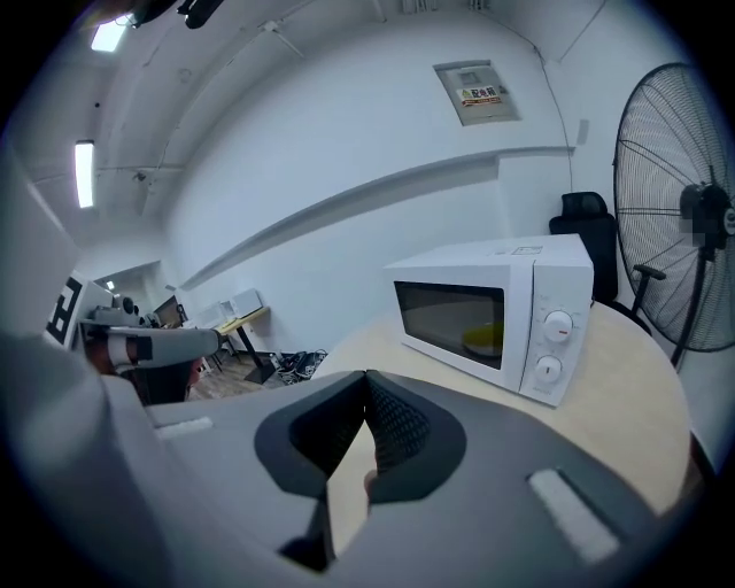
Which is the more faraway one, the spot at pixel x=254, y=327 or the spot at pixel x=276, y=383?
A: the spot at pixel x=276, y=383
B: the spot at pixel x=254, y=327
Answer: B
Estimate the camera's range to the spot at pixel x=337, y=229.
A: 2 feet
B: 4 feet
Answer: B
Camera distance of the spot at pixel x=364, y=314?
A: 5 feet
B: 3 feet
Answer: A
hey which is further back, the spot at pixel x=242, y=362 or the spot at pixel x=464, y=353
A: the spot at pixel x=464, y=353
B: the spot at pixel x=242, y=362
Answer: B
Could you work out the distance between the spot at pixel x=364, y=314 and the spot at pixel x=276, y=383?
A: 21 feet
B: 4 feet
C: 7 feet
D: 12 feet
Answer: B
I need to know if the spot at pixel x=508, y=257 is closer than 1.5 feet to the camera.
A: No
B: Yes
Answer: B
